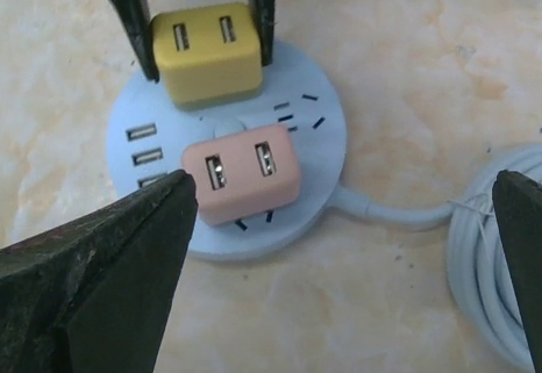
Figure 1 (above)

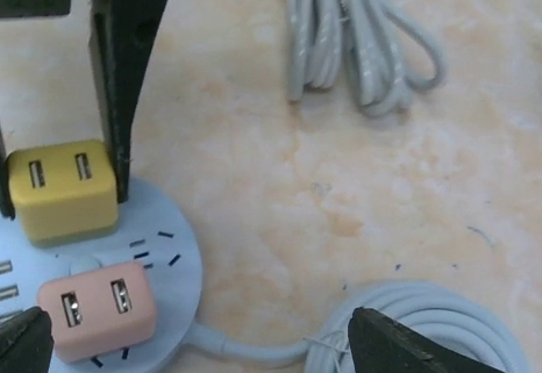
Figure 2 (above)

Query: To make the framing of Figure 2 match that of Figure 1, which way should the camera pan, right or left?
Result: left
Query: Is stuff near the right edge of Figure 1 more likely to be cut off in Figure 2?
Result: no
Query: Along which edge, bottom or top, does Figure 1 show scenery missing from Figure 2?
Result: bottom
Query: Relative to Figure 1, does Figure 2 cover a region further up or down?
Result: up
